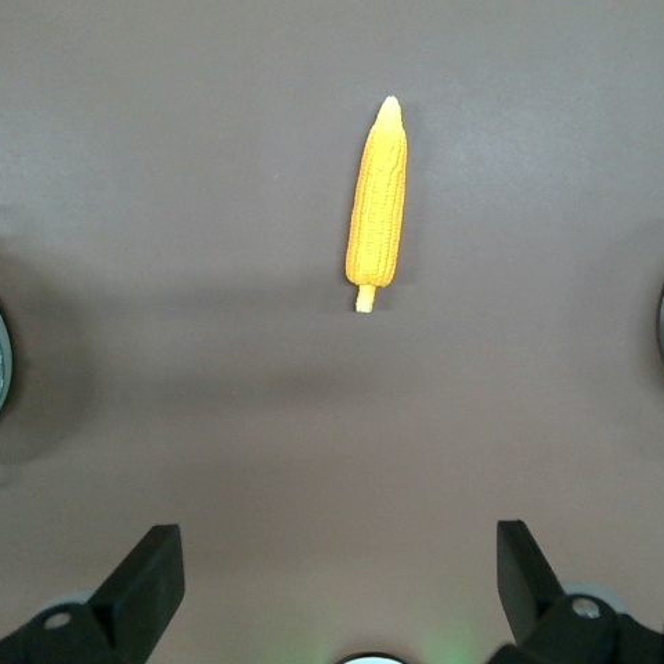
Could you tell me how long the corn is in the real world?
207 mm
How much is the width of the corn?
47 mm
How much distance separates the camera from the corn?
517 mm
